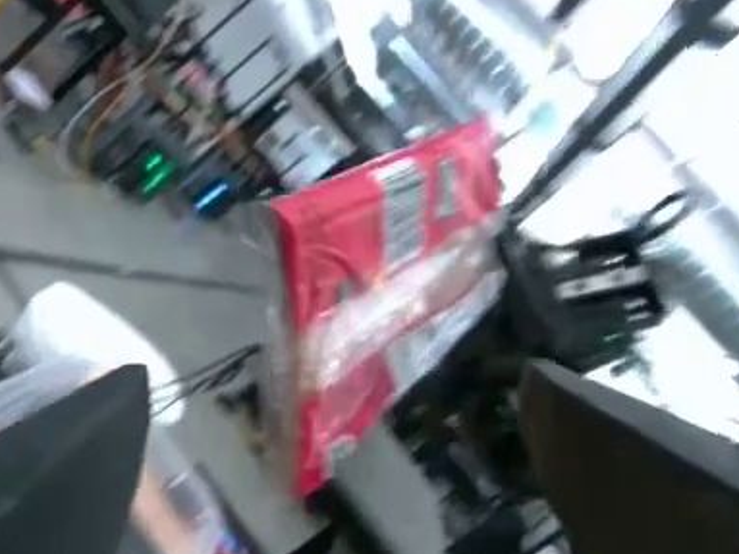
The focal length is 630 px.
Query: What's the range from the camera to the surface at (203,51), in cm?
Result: 464.6 centimeters
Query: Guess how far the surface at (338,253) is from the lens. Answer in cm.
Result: 20.1 centimeters
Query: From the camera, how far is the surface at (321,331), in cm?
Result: 19.7 centimeters
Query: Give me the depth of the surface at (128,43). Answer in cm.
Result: 416.0 centimeters
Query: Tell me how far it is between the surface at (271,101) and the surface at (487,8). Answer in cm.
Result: 173.2 centimeters
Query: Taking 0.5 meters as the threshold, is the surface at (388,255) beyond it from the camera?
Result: no
